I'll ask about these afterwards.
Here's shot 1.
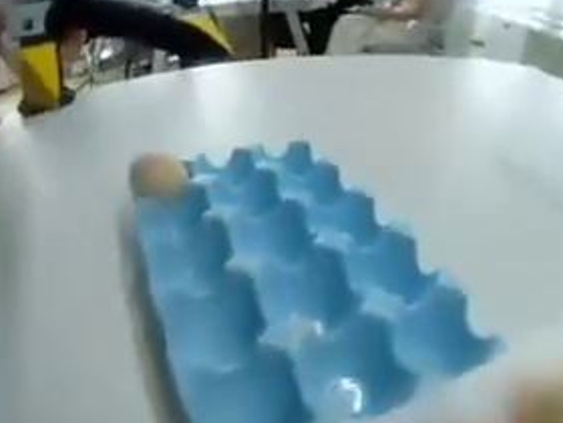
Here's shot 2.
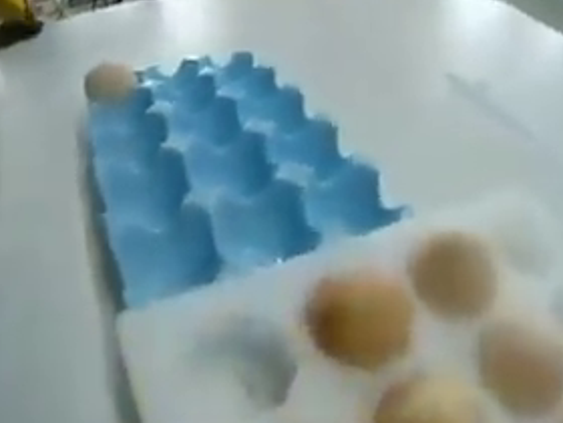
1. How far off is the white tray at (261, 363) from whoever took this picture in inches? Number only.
5.7
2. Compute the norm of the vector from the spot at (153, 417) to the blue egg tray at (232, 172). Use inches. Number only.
5.7
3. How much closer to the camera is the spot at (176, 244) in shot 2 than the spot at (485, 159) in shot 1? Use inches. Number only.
9.0
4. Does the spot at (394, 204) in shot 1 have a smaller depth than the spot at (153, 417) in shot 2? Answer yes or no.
no
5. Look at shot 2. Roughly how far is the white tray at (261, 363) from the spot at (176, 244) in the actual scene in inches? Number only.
3.0
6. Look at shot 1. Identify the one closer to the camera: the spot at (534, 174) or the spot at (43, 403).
spot at (43, 403)
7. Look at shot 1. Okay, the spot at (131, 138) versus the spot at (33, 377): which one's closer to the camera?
spot at (33, 377)
